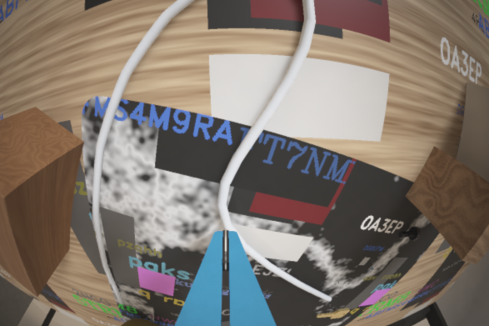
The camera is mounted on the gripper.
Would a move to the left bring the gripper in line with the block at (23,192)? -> Yes
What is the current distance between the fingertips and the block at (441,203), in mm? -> Approx. 137 millimeters
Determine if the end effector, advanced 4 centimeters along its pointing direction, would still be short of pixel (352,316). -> No
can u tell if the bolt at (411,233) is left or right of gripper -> Right
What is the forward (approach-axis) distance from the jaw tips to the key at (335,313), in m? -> Approx. 0.012 meters
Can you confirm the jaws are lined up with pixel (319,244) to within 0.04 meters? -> No
